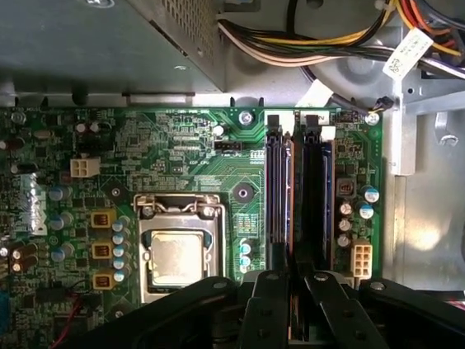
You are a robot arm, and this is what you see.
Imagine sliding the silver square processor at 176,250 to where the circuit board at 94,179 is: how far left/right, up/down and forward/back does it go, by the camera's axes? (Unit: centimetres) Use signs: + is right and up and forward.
(-5, 4, 0)
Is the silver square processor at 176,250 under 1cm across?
no
